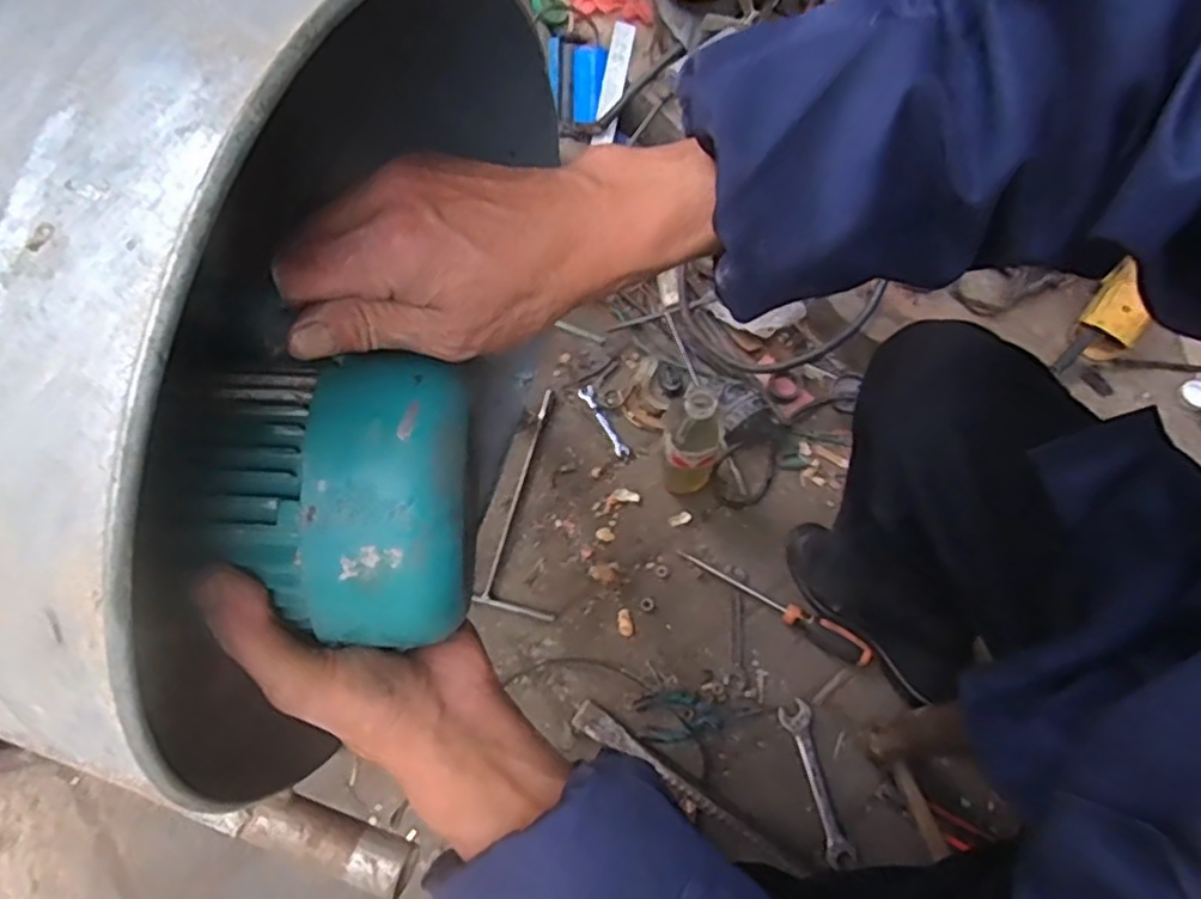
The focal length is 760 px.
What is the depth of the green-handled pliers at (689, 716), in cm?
87.8
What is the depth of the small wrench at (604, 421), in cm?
104.2
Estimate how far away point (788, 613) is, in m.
0.906
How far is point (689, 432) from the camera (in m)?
0.883
